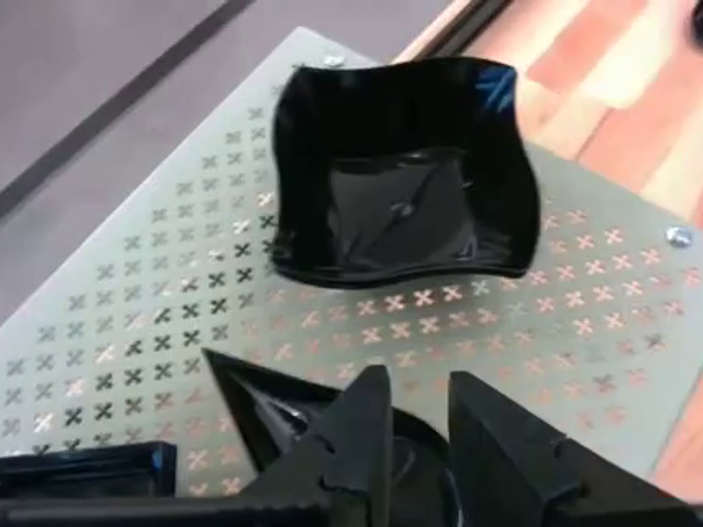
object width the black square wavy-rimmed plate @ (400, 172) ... 3.4 inches
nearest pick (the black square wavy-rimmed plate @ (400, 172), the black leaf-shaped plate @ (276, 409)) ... the black leaf-shaped plate
